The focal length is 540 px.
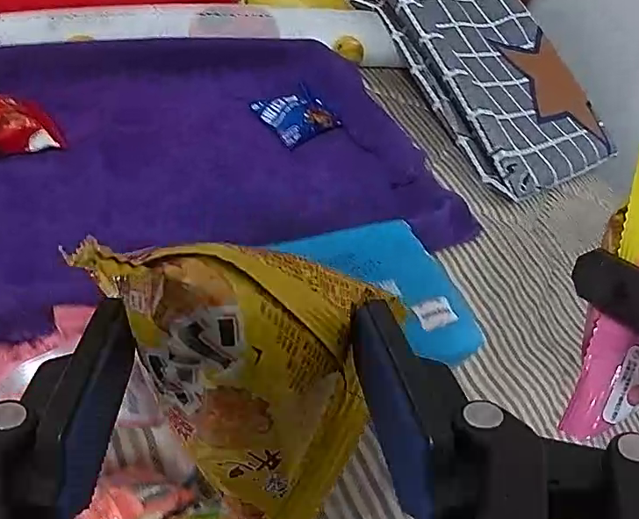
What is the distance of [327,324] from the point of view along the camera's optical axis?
0.11 m

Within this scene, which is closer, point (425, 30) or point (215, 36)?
point (215, 36)

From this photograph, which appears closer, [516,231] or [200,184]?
[200,184]

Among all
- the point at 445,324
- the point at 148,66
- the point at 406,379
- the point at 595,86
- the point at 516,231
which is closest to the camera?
the point at 406,379

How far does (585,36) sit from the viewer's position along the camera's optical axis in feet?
2.11

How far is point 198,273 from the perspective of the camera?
99mm

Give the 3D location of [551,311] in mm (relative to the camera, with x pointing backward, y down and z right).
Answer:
(-389, 44, 179)

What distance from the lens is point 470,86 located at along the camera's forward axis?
45.1cm

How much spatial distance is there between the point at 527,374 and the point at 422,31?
0.31m

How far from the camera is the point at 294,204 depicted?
0.35m

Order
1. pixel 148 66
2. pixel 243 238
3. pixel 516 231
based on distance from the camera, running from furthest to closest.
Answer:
1. pixel 516 231
2. pixel 148 66
3. pixel 243 238

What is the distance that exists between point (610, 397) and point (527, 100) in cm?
44.9

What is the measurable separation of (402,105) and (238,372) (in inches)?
17.17

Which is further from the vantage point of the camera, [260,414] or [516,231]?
[516,231]

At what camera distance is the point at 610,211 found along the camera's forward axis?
1.708 ft

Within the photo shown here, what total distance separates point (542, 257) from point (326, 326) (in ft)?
1.19

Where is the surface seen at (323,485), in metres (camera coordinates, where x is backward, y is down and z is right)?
(-0.124, 0.055, 0.002)

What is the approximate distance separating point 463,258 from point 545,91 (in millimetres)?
299

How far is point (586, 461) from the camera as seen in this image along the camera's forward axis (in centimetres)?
7.5

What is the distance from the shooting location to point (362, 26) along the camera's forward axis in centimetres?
48.4

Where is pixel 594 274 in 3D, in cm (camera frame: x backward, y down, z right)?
(-16.7, 0.8, 9.4)

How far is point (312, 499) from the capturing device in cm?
12.5

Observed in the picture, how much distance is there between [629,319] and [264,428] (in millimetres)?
124
